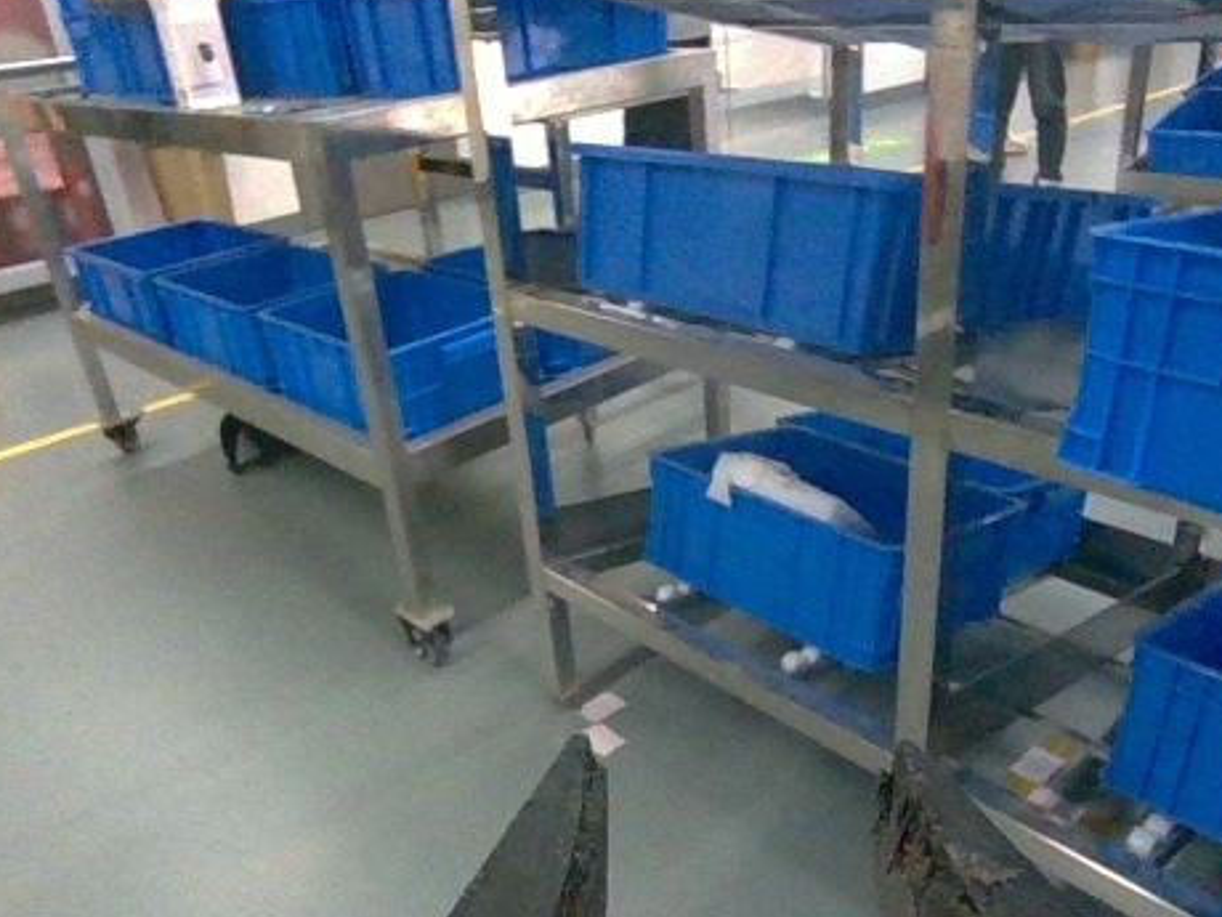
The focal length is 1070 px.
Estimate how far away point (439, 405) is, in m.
1.709
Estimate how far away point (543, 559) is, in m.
1.556
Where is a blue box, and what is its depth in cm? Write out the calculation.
Position in the image: (763, 245)
Opposite edges: (737, 325), (752, 160)
Size in the image = √((752 − 737)² + (325 − 160)²) = 166 px
Real size ≈ 17.1 cm
Distance from the camera = focal length × real size ÷ size in the image = 1070 × 17.1 ÷ 166 = 110.2 cm
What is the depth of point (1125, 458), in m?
0.733
